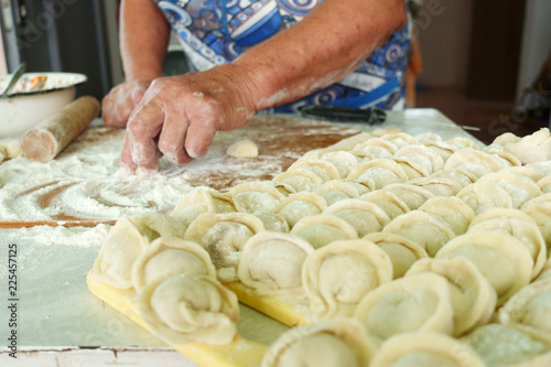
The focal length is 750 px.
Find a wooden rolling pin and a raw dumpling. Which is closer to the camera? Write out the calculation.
Wooden rolling pin: at (58, 129), depth ≈ 76.2 cm
Raw dumpling: at (322, 346), depth ≈ 36.1 cm
Compare the depths: 36.1 < 76.2
Closer to the camera: raw dumpling
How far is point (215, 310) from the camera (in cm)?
40.6
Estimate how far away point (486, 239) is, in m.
0.427
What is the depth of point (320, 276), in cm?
41.8
